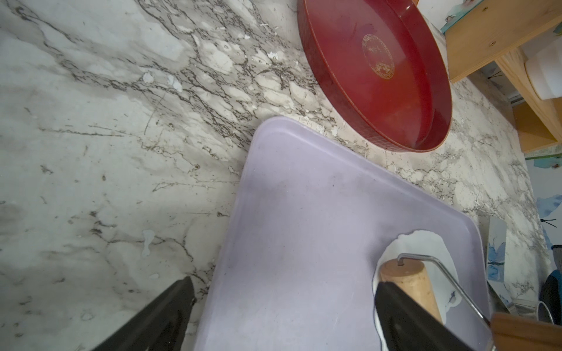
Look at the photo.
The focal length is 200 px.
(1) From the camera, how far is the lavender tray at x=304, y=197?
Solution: 7 in
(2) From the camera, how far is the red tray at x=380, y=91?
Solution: 11 in
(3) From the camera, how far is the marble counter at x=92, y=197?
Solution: 5 in
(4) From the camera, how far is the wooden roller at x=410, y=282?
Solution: 7 in
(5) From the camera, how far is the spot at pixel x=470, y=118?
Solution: 17 in
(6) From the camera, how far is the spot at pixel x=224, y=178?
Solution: 6 in
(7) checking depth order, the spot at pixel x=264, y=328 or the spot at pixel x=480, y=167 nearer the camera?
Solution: the spot at pixel x=264, y=328
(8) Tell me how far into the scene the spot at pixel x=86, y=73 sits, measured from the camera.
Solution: 5 in
